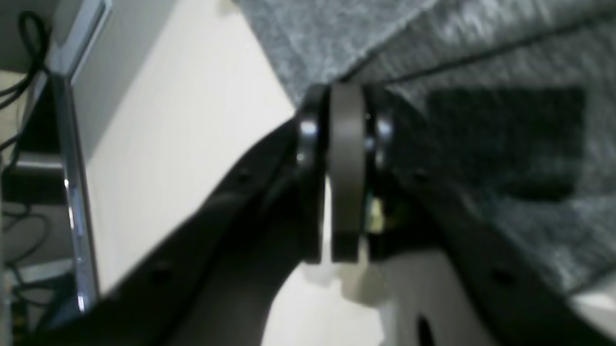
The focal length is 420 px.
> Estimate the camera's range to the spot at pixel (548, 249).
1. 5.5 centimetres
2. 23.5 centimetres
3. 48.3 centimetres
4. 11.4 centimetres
4
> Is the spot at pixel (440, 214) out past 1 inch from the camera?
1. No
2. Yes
2
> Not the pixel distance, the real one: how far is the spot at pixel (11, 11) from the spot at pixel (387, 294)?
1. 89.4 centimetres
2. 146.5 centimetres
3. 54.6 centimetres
3
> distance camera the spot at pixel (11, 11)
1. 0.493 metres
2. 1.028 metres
1
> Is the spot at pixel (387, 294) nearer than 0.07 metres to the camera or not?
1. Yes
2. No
2
